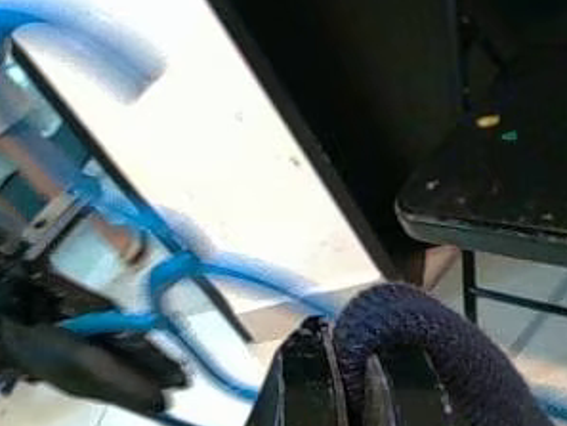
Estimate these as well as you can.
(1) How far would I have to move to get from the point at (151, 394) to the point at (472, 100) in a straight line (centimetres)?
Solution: About 81.1 cm.
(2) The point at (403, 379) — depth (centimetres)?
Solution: Around 8.8 cm.
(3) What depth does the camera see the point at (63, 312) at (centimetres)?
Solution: Its depth is about 24.6 cm.
